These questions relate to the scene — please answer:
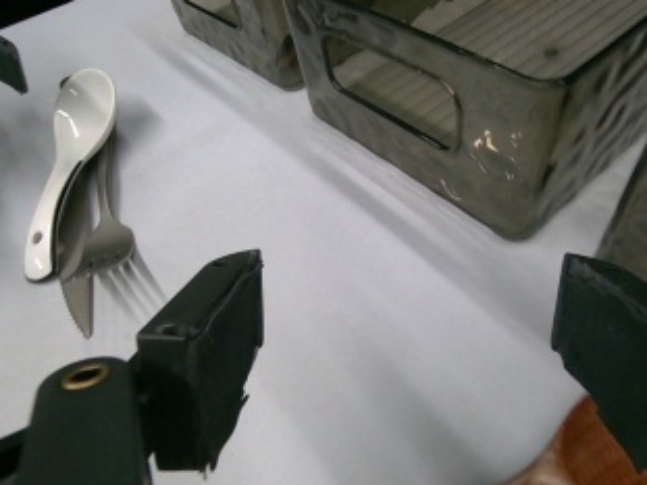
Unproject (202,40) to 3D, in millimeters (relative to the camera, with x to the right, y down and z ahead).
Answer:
(-90, -152, 351)

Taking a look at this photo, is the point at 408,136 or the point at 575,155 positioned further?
the point at 408,136

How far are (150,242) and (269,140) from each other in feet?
0.28

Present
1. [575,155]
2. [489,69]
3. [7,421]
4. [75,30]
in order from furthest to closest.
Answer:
1. [75,30]
2. [7,421]
3. [575,155]
4. [489,69]

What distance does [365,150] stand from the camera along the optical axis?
238mm

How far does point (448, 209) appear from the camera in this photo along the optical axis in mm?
201

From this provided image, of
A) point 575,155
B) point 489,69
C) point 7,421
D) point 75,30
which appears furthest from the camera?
point 75,30

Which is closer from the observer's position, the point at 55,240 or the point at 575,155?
the point at 575,155

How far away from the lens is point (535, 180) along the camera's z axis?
0.515 ft

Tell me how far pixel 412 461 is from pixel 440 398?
2.2 centimetres

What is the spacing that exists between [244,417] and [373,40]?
151mm

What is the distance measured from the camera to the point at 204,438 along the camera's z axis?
0.07 m

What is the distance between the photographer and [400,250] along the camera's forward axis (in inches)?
7.58

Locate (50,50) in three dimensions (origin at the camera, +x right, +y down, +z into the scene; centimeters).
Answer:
(-22.7, -16.1, 40.0)

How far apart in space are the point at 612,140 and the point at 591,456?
0.420 feet

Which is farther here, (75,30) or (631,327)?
(75,30)

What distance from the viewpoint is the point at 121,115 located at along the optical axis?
0.31 metres

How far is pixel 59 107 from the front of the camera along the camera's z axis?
0.28 metres

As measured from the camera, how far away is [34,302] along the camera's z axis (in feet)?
0.73

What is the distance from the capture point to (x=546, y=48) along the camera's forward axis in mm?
262

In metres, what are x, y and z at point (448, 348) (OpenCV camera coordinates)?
(0.046, 0.039, 0.161)

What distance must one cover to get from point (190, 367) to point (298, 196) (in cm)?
16.7

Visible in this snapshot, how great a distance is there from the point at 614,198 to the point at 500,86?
9.0cm
